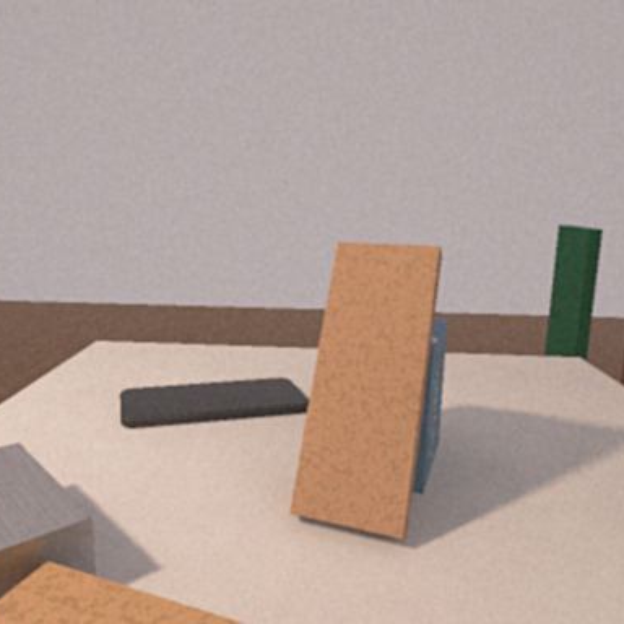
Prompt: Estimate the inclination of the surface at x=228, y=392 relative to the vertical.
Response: 90°.

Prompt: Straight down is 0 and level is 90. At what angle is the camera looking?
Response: 78°.

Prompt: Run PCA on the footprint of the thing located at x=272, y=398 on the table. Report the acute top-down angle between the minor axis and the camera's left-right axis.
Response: 71°.

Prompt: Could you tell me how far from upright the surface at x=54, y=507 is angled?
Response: 90°.

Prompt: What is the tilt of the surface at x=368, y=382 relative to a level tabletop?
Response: 61°.

